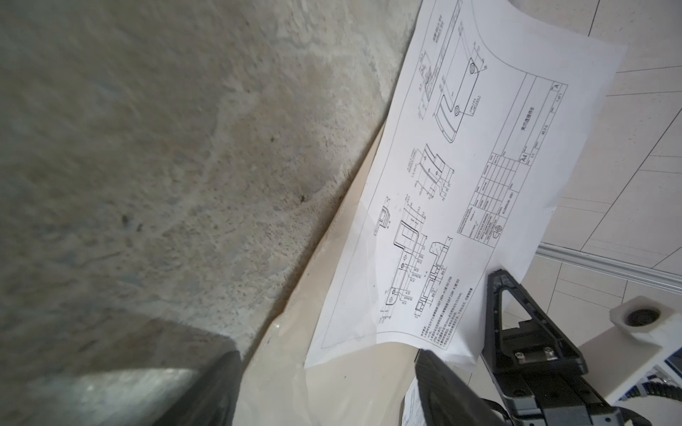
From the viewpoint of this photo, the spot at (567, 354) is 8.3 inches away.
Straight-line distance, the spot at (567, 354) to the spot at (253, 99): 12.0 inches.
The camera is separated from the spot at (602, 179) by 19.6 inches.
Between the spot at (338, 373) and the spot at (253, 99), the one that comes first in depth is the spot at (253, 99).
The distance between the lens and the spot at (160, 289) is 2.7 inches.
The z-distance from the camera to the spot at (149, 274) is 2.6 inches.
